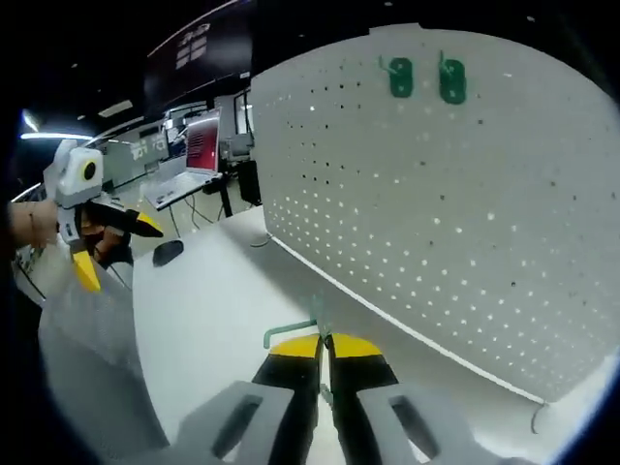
The depth of the green hook located at (293, 326) exceeds that of the pegboard located at (465, 223) by 125 millimeters.
The distance between the lens and point (299, 86) is 234 millimeters.
The distance from the camera to point (300, 223) is 368 millimeters.
Measured from the camera, point (314, 271) sits behind point (458, 175) by 244 millimeters.
The actual distance between point (299, 86) and the green hook located at (293, 326) is close to 354 millimeters.
The depth at point (411, 375) is 208 millimeters.
Measured from the camera, point (168, 122) is 3591 millimeters away.
The distance between the lens and point (337, 270) is 342 millimeters.
